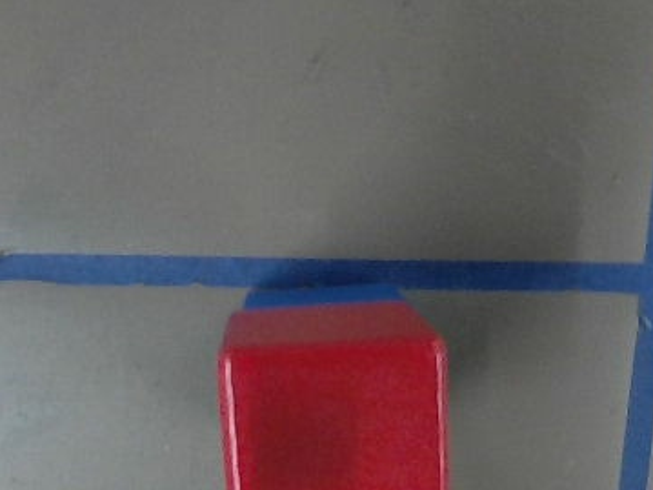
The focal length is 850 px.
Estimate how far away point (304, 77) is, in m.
0.26
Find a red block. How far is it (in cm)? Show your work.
Location: (331, 387)
Edges: (222, 434), (447, 421)
Apparent span = √((447 - 222)² + (434 - 421)²) = 225 px
Actual span ≈ 5.0 cm
Depth = focal length × actual span / apparent span = 850 × 5.0 / 225 = 18.9 cm
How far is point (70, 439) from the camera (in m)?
0.28
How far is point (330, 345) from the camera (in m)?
0.19
